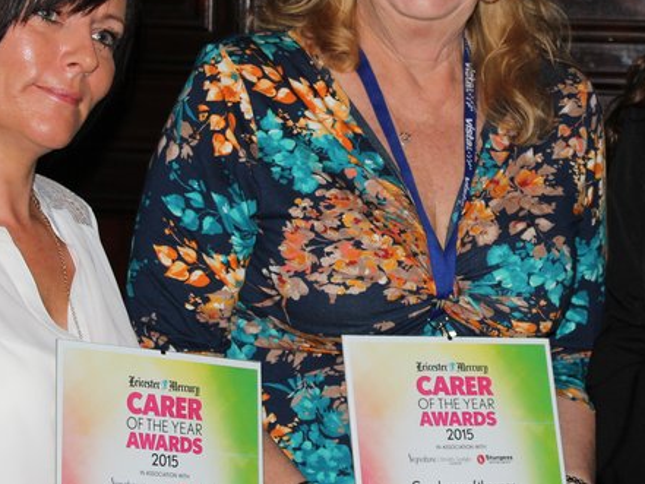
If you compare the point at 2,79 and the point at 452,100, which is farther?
the point at 452,100

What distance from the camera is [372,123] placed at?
7.44 ft

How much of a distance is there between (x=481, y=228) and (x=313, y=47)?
0.39 metres

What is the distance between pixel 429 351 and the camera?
1.98 meters

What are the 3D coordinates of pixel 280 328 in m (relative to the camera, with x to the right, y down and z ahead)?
(-0.06, 0.13, 2.20)

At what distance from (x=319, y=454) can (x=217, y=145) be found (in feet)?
1.55

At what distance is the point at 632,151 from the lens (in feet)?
7.85

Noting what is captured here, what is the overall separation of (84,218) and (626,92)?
0.94 metres

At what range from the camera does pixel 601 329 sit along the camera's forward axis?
7.86ft

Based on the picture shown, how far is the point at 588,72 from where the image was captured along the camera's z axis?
357 cm

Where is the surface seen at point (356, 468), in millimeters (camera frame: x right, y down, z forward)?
(44, 291, 1913)

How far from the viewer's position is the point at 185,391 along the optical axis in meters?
1.89

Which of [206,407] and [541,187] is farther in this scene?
[541,187]

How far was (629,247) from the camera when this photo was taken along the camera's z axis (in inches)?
92.2

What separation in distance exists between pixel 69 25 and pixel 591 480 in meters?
1.01

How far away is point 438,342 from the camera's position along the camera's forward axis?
6.53ft

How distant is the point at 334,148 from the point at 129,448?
586 millimetres

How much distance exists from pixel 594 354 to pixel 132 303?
2.44 feet

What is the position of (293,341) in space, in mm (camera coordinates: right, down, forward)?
(-42, 147, 2197)

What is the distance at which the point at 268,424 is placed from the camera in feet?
7.14
